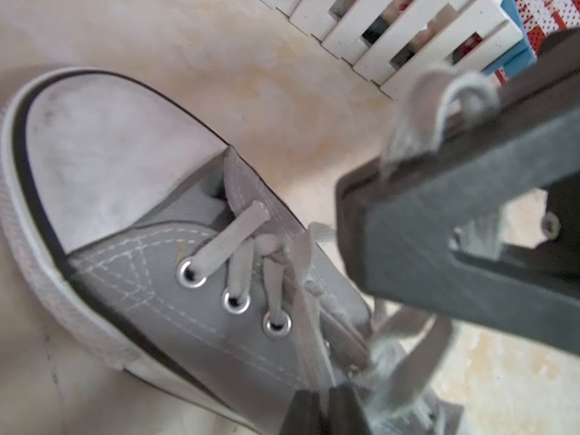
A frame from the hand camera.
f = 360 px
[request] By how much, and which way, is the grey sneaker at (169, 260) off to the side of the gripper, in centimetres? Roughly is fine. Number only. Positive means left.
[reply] 5
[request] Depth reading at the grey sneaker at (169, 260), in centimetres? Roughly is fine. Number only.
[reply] 11
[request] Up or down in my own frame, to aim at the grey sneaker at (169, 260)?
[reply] up
